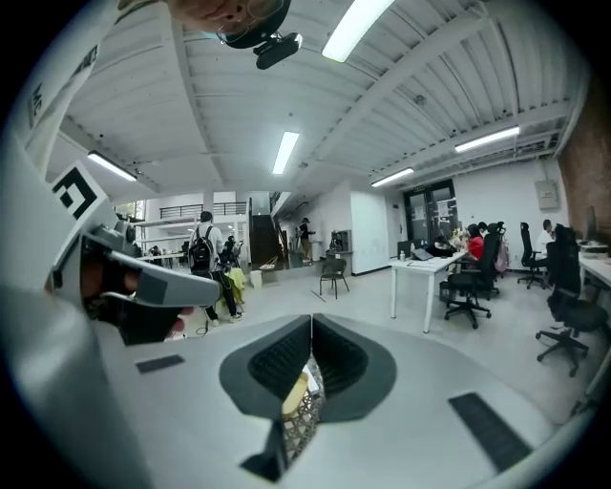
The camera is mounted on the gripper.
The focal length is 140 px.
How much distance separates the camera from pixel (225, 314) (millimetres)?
1974 mm or so.
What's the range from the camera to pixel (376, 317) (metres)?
Estimated at 1.719 m.
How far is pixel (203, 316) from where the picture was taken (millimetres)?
Close to 1849 mm.
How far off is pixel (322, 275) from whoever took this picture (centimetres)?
The depth is 279.3 cm.
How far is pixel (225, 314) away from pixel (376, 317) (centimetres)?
Looks like 228.1 cm.
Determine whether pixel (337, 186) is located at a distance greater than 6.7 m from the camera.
Nope
